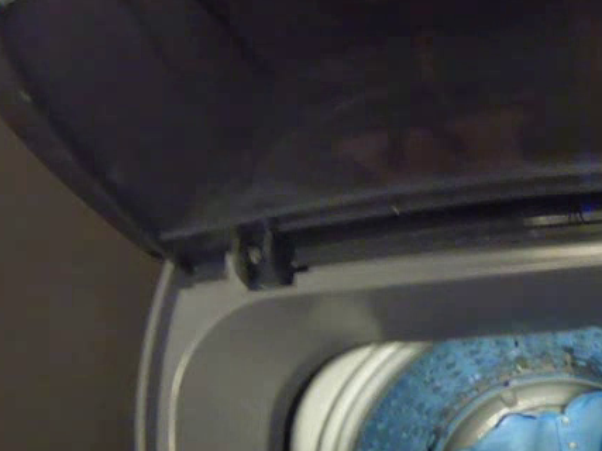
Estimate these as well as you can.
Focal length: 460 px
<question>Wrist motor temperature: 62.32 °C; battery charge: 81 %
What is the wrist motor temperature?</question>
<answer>The wrist motor temperature is 62.32 °C.</answer>
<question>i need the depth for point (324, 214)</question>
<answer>205 millimeters from the camera.</answer>
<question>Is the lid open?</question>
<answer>Yes, it's open.</answer>
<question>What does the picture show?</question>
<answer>An open top-loading washing machine with a dark lid, a grey body and some light blue fabric inside its blue drum.</answer>
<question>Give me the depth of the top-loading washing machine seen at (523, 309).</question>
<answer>Roughly 179 millimeters.</answer>
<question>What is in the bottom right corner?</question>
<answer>Light blue fabric.</answer>
